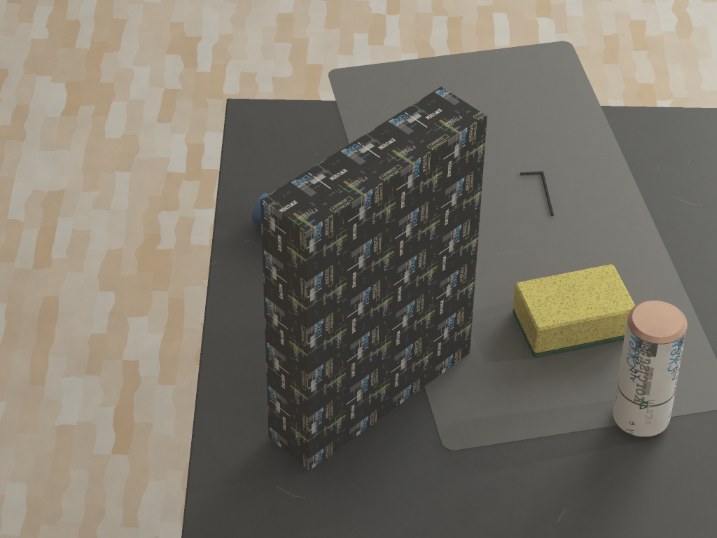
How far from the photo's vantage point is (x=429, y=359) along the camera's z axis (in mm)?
1828

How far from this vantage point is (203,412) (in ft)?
5.989

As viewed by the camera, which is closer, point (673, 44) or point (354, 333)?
point (354, 333)

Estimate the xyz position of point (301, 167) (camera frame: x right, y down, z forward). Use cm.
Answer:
(-6.0, -10.7, 207.2)

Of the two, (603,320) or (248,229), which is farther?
(248,229)

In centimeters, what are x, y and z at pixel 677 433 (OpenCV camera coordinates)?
(29.6, 15.2, 181.3)

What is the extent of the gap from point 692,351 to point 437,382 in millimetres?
250

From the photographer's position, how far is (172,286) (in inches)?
115.76

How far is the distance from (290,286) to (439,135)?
180mm

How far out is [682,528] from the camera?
173.4 centimetres

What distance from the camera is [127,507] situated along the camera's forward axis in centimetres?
264.1

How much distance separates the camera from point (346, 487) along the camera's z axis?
1.763 m

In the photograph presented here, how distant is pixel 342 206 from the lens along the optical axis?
62.53 inches

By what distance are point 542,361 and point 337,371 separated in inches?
9.87

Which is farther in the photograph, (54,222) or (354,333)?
(54,222)

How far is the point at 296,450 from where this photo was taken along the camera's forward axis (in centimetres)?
177.4

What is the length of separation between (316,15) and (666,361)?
1800mm
